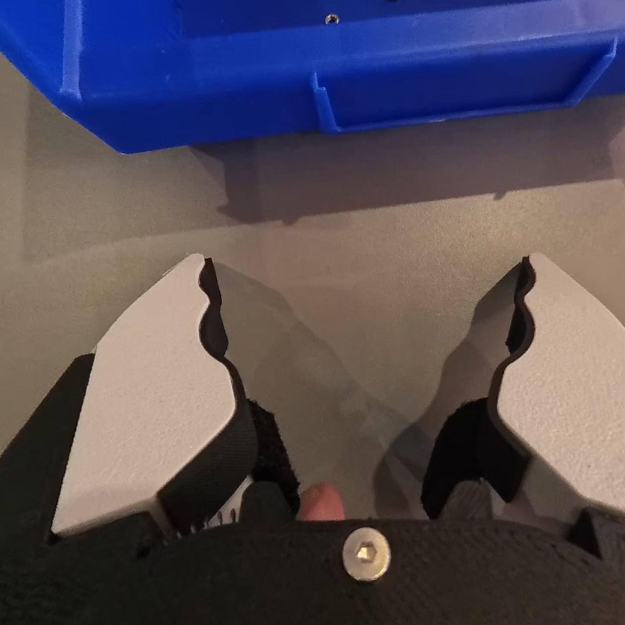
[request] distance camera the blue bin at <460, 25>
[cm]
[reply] roughly 9.0 cm
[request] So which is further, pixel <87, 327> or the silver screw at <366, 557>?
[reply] pixel <87, 327>
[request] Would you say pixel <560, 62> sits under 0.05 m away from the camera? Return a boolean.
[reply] false
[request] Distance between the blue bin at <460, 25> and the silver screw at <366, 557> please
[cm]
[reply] roughly 11.4 cm
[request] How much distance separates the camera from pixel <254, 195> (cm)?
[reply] roughly 14.8 cm
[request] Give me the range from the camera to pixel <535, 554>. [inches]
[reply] roughly 1.9 in
